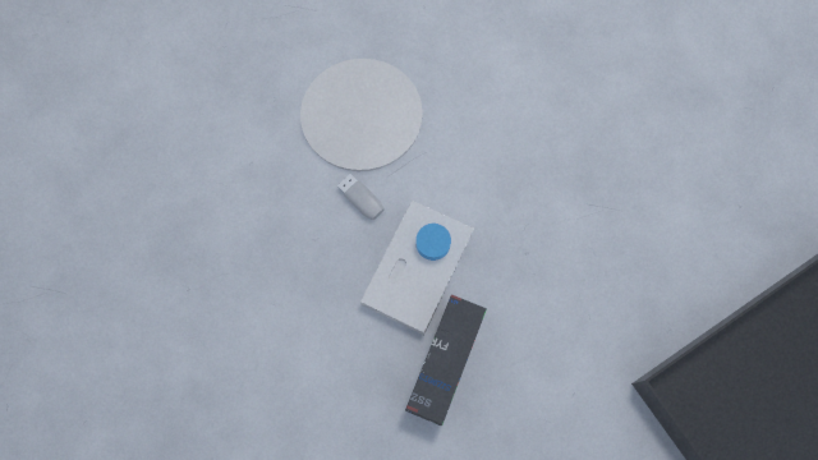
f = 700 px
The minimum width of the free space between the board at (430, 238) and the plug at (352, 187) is 0.7 inches.
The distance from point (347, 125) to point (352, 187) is 2.2 inches.
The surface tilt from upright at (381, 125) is 90 degrees.
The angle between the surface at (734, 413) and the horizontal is 0 degrees.
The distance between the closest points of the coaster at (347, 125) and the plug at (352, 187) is 0.2 inches.
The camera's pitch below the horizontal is 74 degrees.
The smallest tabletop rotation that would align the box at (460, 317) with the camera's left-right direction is 68 degrees.
